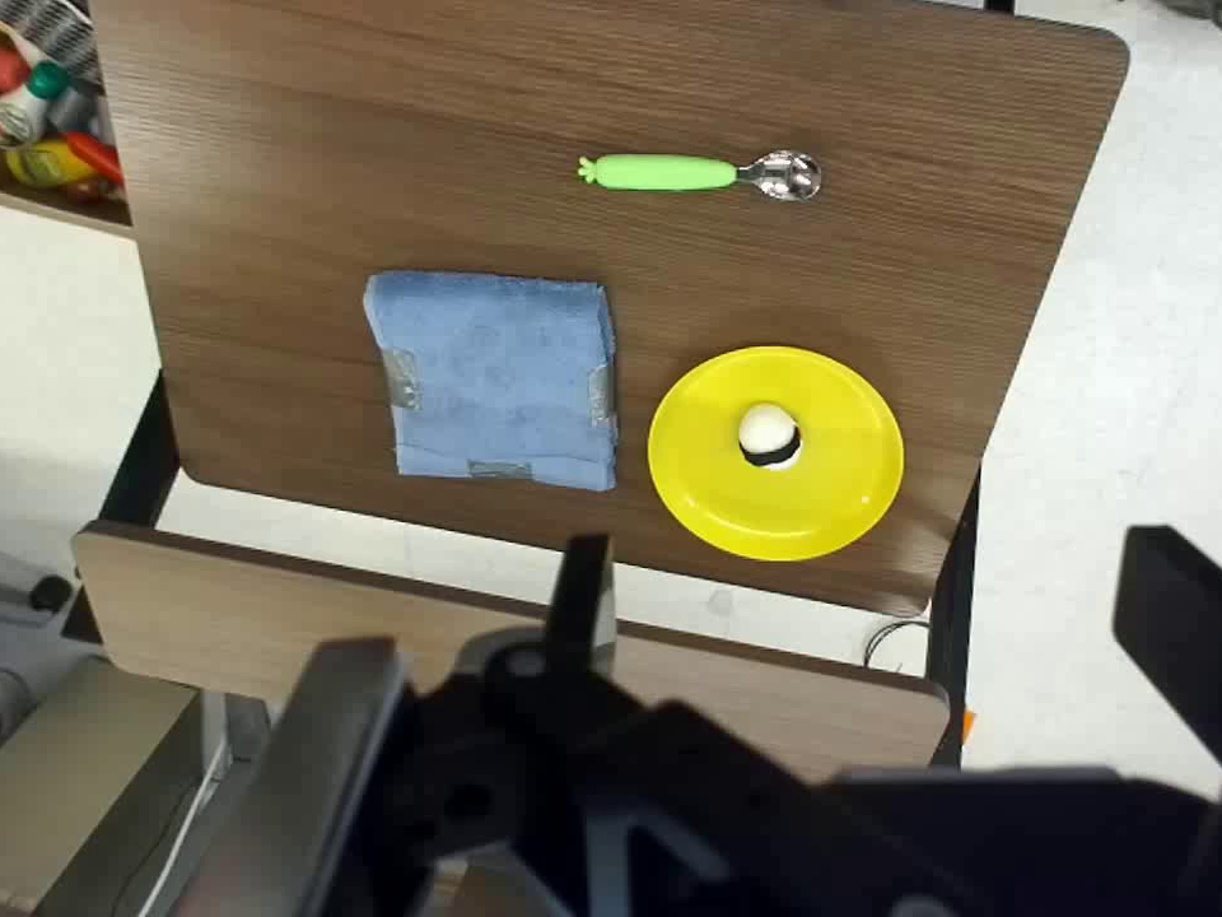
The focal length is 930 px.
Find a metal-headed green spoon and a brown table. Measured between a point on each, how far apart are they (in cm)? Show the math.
Metal-headed green spoon: pixel (694, 173), depth ≈ 57.2 cm
Brown table: pixel (404, 166), depth ≈ 60.4 cm
Gap across the image ≈ 18.9 cm
Depth gap = 60.4 − 57.2 = 3.2 cm
Straight-line distance = √(gap across the image² + depth gap²) = √(18.9² + 3.2²) = 19.2 cm
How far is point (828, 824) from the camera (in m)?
0.081
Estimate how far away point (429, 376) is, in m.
0.656
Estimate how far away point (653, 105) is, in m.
0.568
